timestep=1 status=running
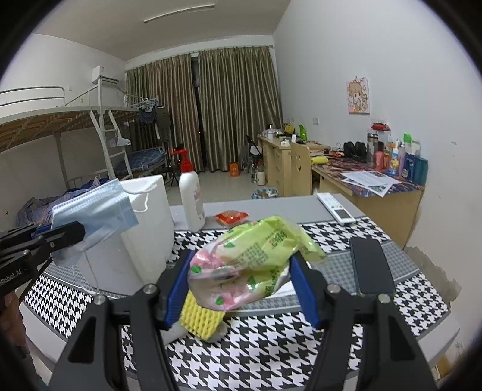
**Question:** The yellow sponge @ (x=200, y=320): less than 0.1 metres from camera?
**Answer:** No

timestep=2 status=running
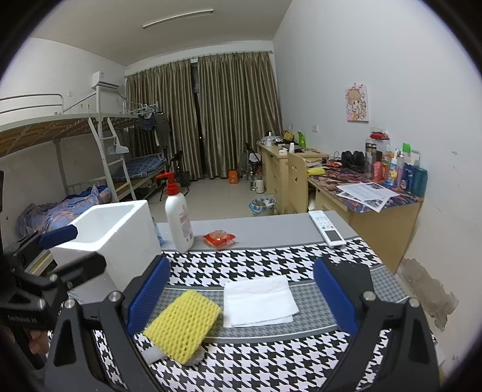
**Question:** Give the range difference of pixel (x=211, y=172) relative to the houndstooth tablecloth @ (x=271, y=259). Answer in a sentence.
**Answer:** From the viewpoint, pixel (x=211, y=172) is farther than the houndstooth tablecloth @ (x=271, y=259) by approximately 3.45 metres.

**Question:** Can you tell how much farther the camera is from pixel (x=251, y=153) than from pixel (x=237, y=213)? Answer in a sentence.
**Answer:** The difference in camera distance, pixel (x=251, y=153) minus pixel (x=237, y=213), is 0.84 metres.

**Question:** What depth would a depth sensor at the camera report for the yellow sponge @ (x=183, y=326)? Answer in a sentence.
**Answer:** Relative to the camera, the yellow sponge @ (x=183, y=326) sits at a depth of 0.20 metres.

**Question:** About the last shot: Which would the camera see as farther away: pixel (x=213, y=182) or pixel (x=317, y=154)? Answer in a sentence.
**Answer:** Of the two, pixel (x=213, y=182) and pixel (x=317, y=154), the farther is pixel (x=213, y=182).

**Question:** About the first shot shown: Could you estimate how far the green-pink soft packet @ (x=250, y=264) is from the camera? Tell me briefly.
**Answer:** The depth of the green-pink soft packet @ (x=250, y=264) is 0.10 metres.

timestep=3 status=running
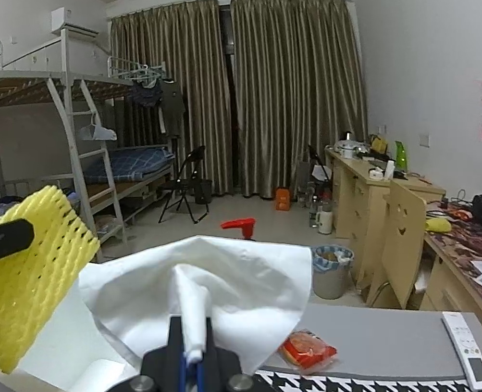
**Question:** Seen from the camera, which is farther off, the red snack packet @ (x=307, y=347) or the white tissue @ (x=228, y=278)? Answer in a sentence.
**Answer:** Seen from the camera, of the red snack packet @ (x=307, y=347) and the white tissue @ (x=228, y=278) the further one is the red snack packet.

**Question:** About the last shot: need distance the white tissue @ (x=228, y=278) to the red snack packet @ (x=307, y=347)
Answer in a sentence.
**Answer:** The vector from the white tissue @ (x=228, y=278) to the red snack packet @ (x=307, y=347) has a length of 0.30 metres.

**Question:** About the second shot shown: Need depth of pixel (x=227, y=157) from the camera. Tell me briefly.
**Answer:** The distance from the camera to pixel (x=227, y=157) is 3.73 metres.

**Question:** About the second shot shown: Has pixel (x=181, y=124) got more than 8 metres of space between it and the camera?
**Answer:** No

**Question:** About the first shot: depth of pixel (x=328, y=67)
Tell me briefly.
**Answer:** The range from the camera to pixel (x=328, y=67) is 1.33 metres.

